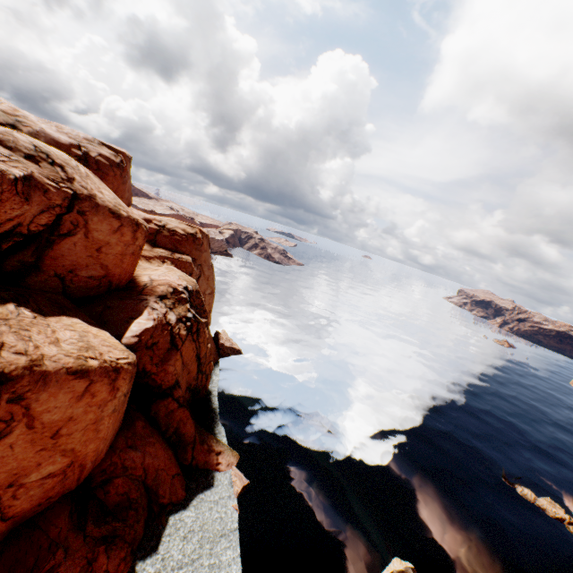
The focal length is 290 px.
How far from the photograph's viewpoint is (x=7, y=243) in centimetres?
2075

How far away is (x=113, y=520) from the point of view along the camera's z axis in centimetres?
1927

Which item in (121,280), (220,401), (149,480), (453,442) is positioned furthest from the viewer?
(453,442)

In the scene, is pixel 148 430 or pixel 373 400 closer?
pixel 148 430

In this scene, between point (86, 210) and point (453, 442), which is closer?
point (86, 210)

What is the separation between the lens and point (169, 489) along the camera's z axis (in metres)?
24.0

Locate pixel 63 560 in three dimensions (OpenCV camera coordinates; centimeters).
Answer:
(-1305, 1603, 1673)

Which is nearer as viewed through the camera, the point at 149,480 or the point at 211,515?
the point at 149,480

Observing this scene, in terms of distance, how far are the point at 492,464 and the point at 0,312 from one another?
62.4 m

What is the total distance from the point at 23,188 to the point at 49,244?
489 centimetres

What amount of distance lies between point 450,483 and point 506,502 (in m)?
7.63

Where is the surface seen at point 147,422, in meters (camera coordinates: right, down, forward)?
(-12.76, 12.44, 26.27)

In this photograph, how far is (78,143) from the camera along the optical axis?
99.5 feet

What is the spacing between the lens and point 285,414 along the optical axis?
4141cm

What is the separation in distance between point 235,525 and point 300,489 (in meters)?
8.19

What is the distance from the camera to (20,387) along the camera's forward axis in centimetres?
1565

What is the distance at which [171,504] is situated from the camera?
932 inches

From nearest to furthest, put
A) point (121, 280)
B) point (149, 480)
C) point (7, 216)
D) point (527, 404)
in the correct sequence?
1. point (7, 216)
2. point (149, 480)
3. point (121, 280)
4. point (527, 404)

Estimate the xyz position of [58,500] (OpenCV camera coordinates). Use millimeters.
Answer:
(-15086, 14138, 18969)

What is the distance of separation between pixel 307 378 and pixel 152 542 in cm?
3452

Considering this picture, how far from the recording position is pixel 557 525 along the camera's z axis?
121 feet

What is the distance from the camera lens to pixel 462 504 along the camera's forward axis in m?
35.6

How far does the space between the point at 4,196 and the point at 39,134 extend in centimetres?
1124
